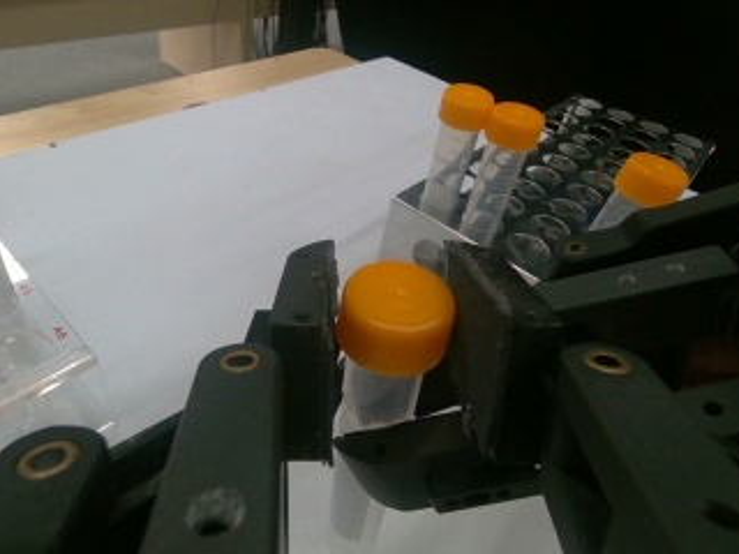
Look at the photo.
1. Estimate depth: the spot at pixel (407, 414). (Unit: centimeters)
I'd say 10.6 cm.
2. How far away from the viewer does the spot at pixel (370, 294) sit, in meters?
I'd say 0.097 m.
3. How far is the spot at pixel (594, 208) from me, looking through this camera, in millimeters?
It's 260 mm away.
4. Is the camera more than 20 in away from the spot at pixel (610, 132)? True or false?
false
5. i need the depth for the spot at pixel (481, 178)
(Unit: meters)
It's 0.216 m away.
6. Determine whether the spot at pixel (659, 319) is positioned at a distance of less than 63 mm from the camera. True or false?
false
